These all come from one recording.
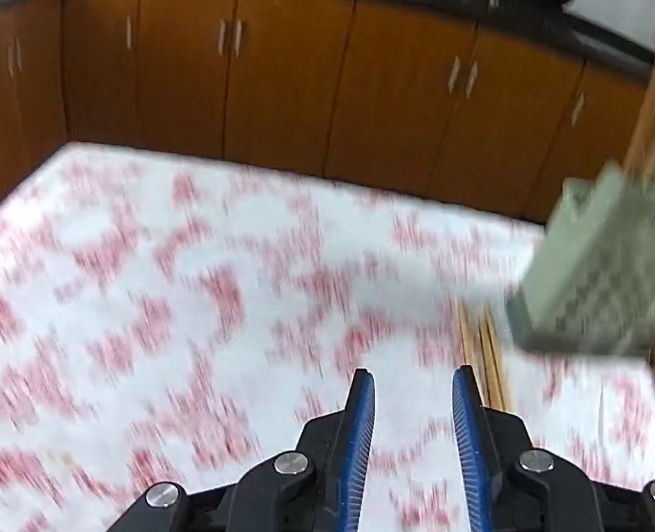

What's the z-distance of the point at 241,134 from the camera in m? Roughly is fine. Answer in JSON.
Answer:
{"value_m": 1.4}
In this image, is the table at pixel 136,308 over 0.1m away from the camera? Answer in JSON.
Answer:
{"value": true}
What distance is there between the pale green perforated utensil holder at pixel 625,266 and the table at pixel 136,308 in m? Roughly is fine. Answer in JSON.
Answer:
{"value_m": 0.3}
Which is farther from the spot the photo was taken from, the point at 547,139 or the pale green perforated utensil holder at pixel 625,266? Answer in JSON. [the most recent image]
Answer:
{"value": "point at 547,139"}
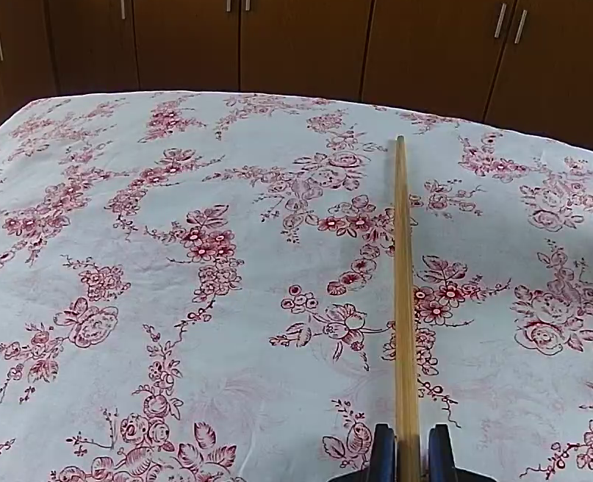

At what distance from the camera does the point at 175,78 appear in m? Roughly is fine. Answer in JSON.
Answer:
{"value_m": 1.4}
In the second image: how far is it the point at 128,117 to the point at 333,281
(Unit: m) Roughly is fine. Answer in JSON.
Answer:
{"value_m": 0.2}
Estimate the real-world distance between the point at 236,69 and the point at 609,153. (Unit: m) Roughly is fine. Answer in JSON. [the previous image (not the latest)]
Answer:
{"value_m": 1.3}
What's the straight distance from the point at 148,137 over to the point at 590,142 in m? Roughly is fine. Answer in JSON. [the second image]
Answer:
{"value_m": 1.3}
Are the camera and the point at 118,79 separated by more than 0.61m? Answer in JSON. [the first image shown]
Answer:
{"value": true}
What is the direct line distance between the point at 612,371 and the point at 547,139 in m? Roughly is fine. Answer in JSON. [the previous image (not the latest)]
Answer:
{"value_m": 1.2}
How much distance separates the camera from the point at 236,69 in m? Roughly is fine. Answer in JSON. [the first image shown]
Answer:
{"value_m": 1.3}
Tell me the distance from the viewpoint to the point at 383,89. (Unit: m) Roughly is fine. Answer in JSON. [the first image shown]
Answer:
{"value_m": 1.3}
